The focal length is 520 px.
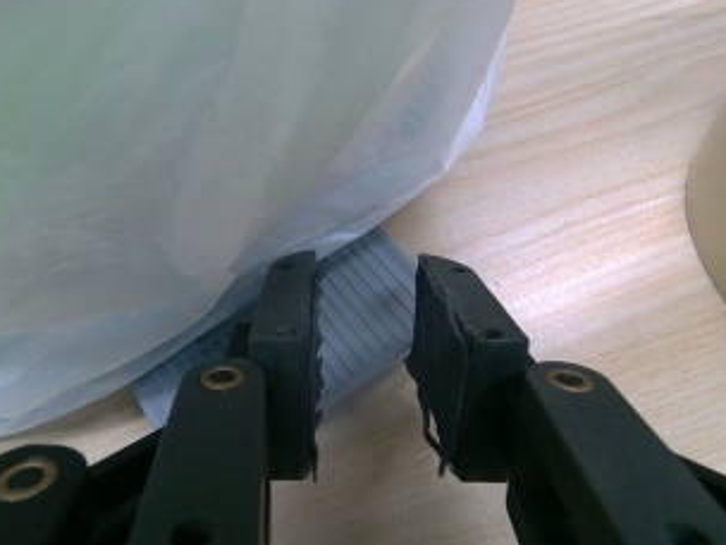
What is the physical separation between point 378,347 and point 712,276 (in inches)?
3.54

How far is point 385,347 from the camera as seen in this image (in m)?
0.112

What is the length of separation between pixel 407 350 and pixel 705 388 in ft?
0.221

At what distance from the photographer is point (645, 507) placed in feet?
0.153

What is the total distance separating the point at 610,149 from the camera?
158 millimetres

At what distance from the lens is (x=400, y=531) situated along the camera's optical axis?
0.348 ft

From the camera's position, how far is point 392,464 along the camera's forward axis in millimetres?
113

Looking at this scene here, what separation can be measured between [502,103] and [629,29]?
0.198 feet

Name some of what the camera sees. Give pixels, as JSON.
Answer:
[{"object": "translucent white plastic liner bag", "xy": [118, 168]}]

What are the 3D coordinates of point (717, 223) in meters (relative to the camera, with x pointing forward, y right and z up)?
(0.134, 0.087, 0.012)

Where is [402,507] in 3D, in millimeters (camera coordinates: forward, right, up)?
(109, 8, -49)

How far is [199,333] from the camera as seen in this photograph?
0.109 meters

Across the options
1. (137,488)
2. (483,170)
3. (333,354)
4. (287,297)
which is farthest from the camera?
(483,170)

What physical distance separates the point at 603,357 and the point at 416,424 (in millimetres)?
47

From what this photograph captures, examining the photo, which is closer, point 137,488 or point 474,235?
point 137,488

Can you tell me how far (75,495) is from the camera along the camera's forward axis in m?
0.047

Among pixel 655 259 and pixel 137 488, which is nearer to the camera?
pixel 137 488

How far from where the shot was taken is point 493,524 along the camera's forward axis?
10.6cm
